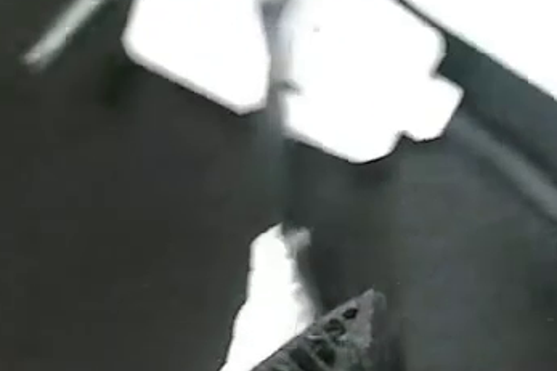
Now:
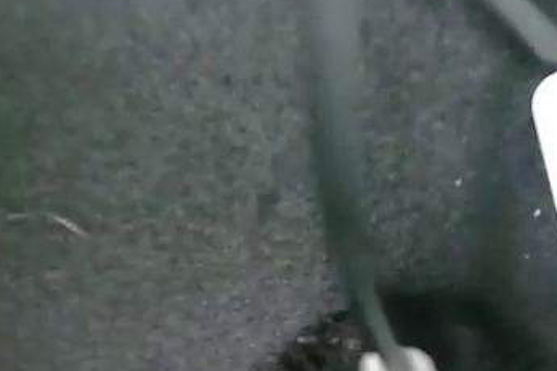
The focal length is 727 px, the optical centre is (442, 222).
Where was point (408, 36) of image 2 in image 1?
[486, 198]
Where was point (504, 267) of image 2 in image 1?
[544, 345]
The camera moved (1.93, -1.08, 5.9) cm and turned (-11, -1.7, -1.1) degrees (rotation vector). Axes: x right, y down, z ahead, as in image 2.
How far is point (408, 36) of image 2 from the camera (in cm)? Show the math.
In image 1: (486, 198)
Lens distortion: small
Corrected for the turn = (486, 198) rotated by (11, 1.7, 1.1) degrees = (511, 56)
Parallax in x = 511 - 408 = 103 px
Pixels from centre = 511 - 442 = 69 px
Depth = (focal length × move right - pixels from centre × move ahead) / parallax = (727 × 1.93 - 69 × 5.9) / 103 = (1403.11 - 407.1) / 103 = 996.01 / 103 = 9.7 cm
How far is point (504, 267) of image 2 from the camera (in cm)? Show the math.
In image 1: (544, 345)
Lens distortion: small
Corrected for the turn = (544, 345) rotated by (11, 1.7, 1.1) degrees = (564, 207)
Parallax in x = 564 - 504 = 60 px
Pixels from centre = 564 - 442 = 122 px
Depth = (focal length × move right - pixels from centre × move ahead) / parallax = (727 × 1.93 - 122 × 5.9) / 60 = (1403.11 - 719.8) / 60 = 683.31 / 60 = 11.4 cm
